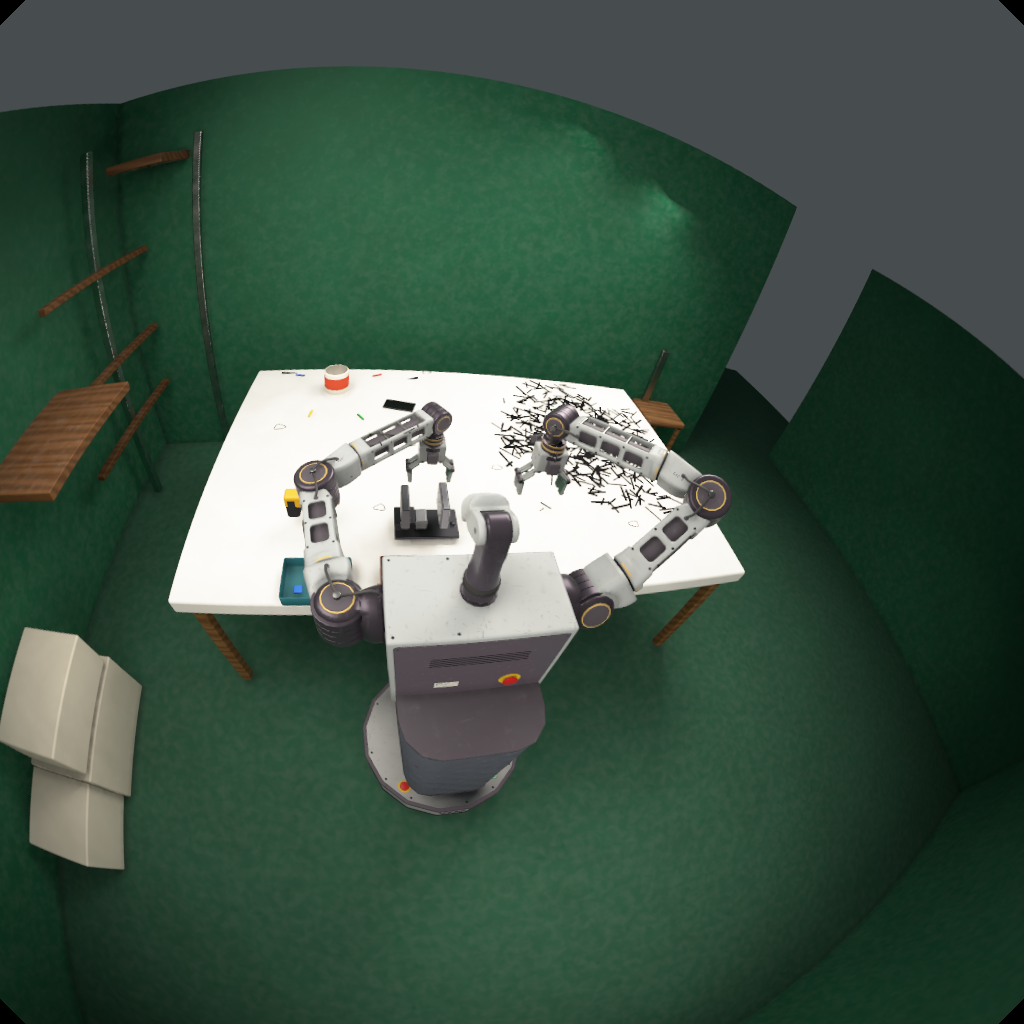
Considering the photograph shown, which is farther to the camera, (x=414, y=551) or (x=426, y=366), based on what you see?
(x=426, y=366)

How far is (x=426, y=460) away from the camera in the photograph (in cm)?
125.8

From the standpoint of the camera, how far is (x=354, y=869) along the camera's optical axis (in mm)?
1147

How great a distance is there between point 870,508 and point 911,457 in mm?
632

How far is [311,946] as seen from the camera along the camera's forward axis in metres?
0.856

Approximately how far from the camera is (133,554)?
1.776 metres

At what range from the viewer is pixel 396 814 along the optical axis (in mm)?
1355

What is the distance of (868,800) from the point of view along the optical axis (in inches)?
61.41

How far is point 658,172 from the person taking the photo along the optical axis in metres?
1.842

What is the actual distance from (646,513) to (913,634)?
308.7cm

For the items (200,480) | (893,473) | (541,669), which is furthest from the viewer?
(893,473)

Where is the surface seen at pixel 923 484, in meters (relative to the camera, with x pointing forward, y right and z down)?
(2.356, 3.418, -0.228)

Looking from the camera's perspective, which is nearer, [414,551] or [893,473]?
[414,551]

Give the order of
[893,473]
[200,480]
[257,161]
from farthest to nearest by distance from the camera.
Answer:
[893,473]
[200,480]
[257,161]

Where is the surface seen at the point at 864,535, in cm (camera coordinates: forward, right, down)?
(296.7, 323.3, 21.6)

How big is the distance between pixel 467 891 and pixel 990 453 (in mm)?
4275

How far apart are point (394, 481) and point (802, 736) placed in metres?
2.642

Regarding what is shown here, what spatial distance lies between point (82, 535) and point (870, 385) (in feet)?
19.163

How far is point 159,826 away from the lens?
0.967m

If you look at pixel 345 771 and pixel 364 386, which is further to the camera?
pixel 364 386

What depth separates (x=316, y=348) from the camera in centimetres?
229.1

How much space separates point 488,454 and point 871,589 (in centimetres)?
365.5

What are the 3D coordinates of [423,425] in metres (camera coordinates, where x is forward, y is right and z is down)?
(1.119, -0.239, -0.234)
